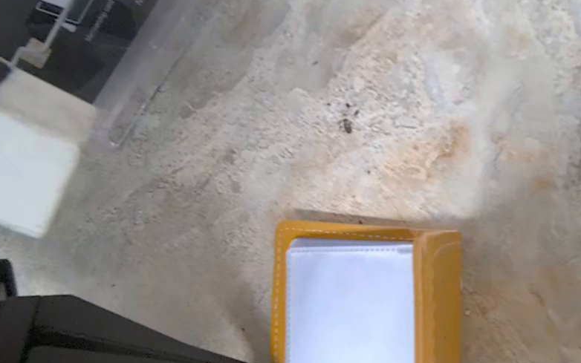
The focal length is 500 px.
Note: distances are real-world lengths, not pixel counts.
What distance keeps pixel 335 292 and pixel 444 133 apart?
0.07m

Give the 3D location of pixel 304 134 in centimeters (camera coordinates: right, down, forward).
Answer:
(0.7, -1.7, 21.2)

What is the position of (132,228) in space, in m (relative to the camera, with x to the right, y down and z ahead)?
(-0.072, 0.023, 0.273)

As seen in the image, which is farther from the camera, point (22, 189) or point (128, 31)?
point (128, 31)

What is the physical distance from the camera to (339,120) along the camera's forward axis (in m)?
0.20

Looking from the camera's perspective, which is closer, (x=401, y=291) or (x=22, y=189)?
(x=22, y=189)

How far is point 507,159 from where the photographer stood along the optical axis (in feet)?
0.51

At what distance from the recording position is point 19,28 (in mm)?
268

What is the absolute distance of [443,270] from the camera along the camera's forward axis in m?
0.15

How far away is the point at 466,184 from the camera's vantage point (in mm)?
163

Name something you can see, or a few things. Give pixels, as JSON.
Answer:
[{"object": "clear plastic box", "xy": [170, 3]}]

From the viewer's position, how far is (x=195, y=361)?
0.19 metres

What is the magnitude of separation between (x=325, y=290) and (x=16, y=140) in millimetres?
94

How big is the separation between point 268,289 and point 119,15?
0.455 ft

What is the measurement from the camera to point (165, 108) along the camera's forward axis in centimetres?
26.7

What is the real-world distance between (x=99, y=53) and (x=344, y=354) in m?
0.18

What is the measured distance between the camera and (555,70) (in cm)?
14.9

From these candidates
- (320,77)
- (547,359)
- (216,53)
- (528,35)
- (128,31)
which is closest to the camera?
(547,359)
